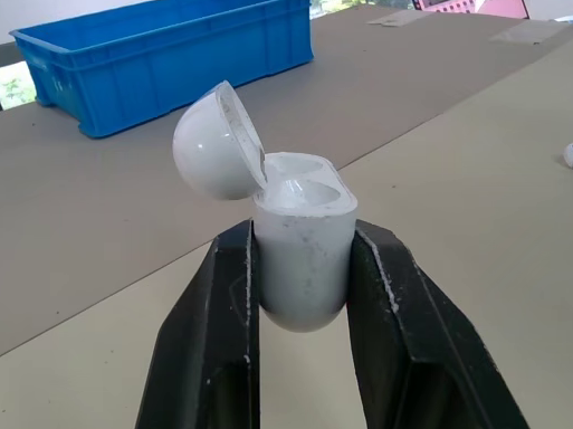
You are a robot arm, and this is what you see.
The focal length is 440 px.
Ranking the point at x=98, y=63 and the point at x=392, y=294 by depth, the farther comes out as the point at x=98, y=63.
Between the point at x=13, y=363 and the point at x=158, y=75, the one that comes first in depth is the point at x=13, y=363.
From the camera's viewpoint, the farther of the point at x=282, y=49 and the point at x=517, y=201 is the point at x=282, y=49.
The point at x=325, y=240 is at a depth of 79 millimeters.
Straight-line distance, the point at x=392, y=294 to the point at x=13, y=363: 202 millimeters.
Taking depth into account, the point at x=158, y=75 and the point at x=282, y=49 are 161 millimeters apart.
